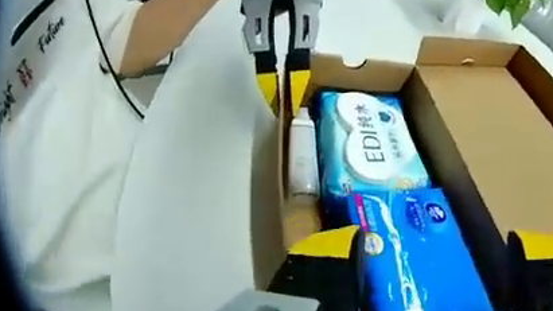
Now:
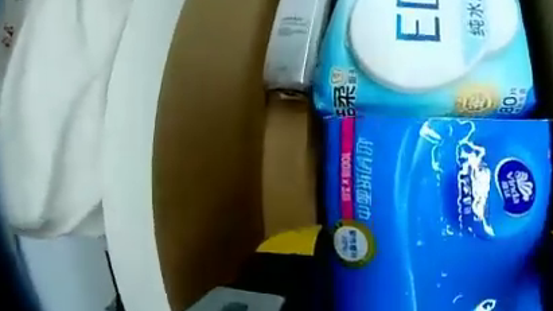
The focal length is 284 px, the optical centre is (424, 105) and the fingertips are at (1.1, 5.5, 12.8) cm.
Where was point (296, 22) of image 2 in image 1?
[305, 159]
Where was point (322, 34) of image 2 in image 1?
[320, 164]
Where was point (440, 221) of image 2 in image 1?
[409, 229]
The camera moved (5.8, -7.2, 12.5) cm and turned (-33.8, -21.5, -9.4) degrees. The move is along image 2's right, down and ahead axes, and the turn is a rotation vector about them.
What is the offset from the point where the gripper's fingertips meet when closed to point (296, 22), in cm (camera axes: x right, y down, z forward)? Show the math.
Match in image 1: (305, 159)
Lens distortion: large, but it has little effect on this depth
With the camera's turn undone = (305, 159) rotated by (33.8, 21.5, 9.4) degrees = (423, -26)
Disparity in x = 423 - 296 = 127 px
Pixels from centre = 423 - 424 = -1 px
Depth = (focal length × move right - pixels from centre × move ahead) / disparity = (284 × 5.8 - (-1) × 12.5) / 127 = (1647.2 - (-12.5)) / 127 = 1659.7 / 127 = 13.1 cm
Right of the camera ≈ -6.6 cm
Down from the camera ≈ -4.3 cm
Offset = (right, down, depth) - fingertips = (-6.6, -4.3, 13.1) - (1.1, 5.5, 12.8) = (-7.7, -9.8, 0.3) cm
Between the fingers? no
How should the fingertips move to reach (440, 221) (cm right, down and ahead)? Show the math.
Match in image 1: (409, 229)
Lens distortion: small
With the camera's turn undone = (409, 229) rotated by (33.8, 21.5, 9.4) degrees = (513, 59)
Disparity in y = 59 - 221 = -162 px
Pixels from centre = 59 - 105 = -46 px
Depth = (focal length × move down - pixels from centre × move ahead) / disparity = (284 × (-7.2) - (-46) × 12.5) / (-162) = (-2044.8 - (-575)) / (-162) = -1469.8 / (-162) = 9.1 cm
Right of the camera ≈ 0.5 cm
Down from the camera ≈ 3.9 cm
Offset = (right, down, depth) - fingertips = (0.5, 3.9, 9.1) - (1.1, 5.5, 12.8) = (-0.6, -1.6, -3.7) cm
Between the fingers? maybe
